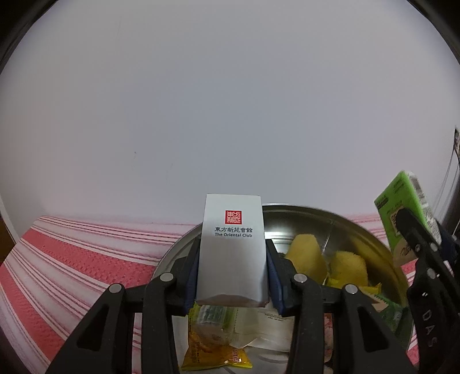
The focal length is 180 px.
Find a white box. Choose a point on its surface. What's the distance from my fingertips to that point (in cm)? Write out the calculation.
Where the fingertips would meet: at (230, 239), depth ≈ 13.1 cm
White box: at (232, 268), depth ≈ 9.0 cm
Forward = object depth - fingertip depth = 9.0 - 13.1 = -4.1 cm
Right of the fingertips ≈ 0.1 cm
Down from the fingertips ≈ 0.6 cm
Straight-line distance = √(forward² + right² + down²) = √((-4.1)² + 0.1² + 0.6²) = 4.1 cm
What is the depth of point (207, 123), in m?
0.210
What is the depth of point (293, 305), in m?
0.060
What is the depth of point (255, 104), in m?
0.194
